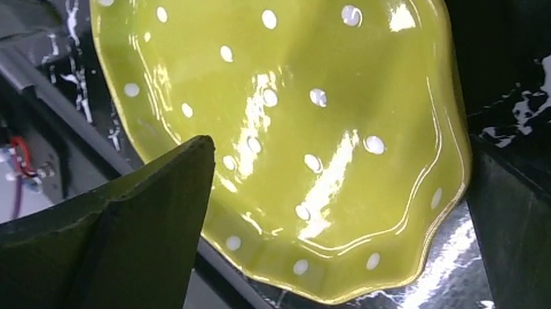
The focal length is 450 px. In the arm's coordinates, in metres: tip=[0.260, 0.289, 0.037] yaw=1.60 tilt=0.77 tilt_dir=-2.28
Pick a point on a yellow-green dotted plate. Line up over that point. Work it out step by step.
Yellow-green dotted plate: pixel (269, 21)
Where the gripper would land: (363, 128)
Error right in the picture ≈ -0.042 m
Error up in the picture ≈ 0.034 m
Picture right, in the arm's axes = (cos(yaw), sin(yaw)) = (cos(1.60), sin(1.60)) = (-0.029, 1.000)
Picture up, in the arm's axes = (-sin(yaw), cos(yaw)) = (-1.000, -0.029)
Move = error right × picture right + error up × picture up = -0.042 × (-0.029, 1.000) + 0.034 × (-1.000, -0.029) = (-0.033, -0.043) m
Target = tip + move = (0.260, 0.289) + (-0.033, -0.043) = (0.227, 0.246) m
Distance to move = √((-0.033)² + (-0.043)²) = 0.054 m
Lined up to begin with (within 0.02 m)? 0.054 ≥ 0.02, so no
